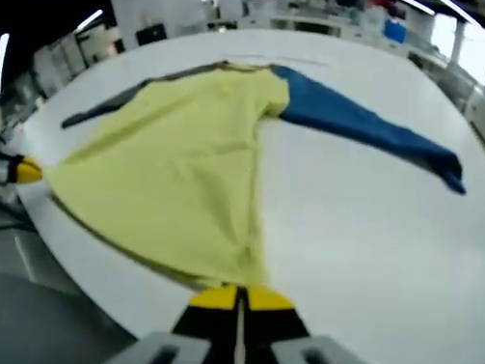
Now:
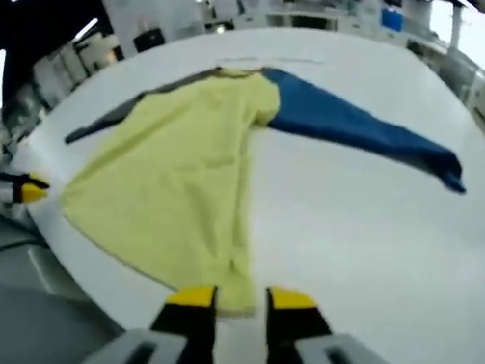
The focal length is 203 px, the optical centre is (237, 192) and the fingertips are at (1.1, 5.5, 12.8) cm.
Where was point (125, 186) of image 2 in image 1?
[126, 170]
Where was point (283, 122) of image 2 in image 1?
[294, 115]
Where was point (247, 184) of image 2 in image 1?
[258, 172]
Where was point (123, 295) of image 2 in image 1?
[118, 286]
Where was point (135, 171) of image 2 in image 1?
[137, 155]
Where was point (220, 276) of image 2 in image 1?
[233, 265]
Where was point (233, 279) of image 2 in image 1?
[248, 268]
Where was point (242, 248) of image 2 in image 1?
[256, 236]
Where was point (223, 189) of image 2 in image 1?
[235, 174]
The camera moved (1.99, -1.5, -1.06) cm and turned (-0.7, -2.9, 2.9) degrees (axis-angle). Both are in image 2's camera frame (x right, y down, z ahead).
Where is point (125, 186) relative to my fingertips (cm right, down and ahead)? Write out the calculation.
Same point in image 1: (126, 170)
Lens distortion: noticeable, but triangulation still works here
Without the rotation = (126, 170) rotated by (0.7, 2.9, -2.9) degrees = (138, 173)
Shift in x = 138 - 125 = 13 px
Pixels from centre = 138 - 237 = -99 px
Depth = (focal length × move right - pixels from centre × move ahead) / shift = (203 × 1.99 - (-99) × (-1.06)) / 13 = (403.97 - 104.94) / 13 = 299.03 / 13 = 23.0 cm
Right of the camera ≈ -14.1 cm
Down from the camera ≈ -0.7 cm
From the fingertips = (right, down, depth) - fingertips = (-14.1, -0.7, 23.0) - (1.1, 5.5, 12.8) = (-15.2, -6.2, 10.2) cm
If I closed now, would that point be between the fingertips? no
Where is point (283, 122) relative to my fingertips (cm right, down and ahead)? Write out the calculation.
Same point in image 1: (294, 115)
Lens distortion: too large to triangulate
Depth by eye ≈ 24.5 cm
Right of the camera ≈ 5.9 cm
Down from the camera ≈ -9.0 cm
From the fingertips = (right, down, depth) - fingertips = (5.9, -9.0, 24.5) - (1.1, 5.5, 12.8) = (4.8, -14.5, 11.7) cm
If I closed now, would that point be between the fingertips? no
